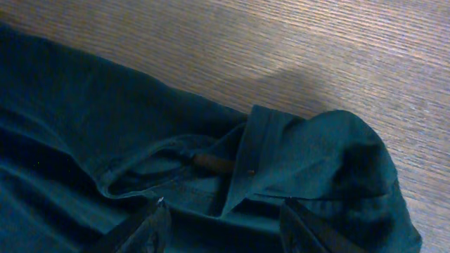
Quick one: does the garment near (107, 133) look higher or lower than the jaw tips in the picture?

In the picture, the garment near (107, 133) appears higher than the jaw tips.

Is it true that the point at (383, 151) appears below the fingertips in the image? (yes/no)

No.

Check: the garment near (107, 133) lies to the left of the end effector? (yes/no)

Yes

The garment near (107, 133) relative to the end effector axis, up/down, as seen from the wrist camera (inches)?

Approximately 0.1 in up.

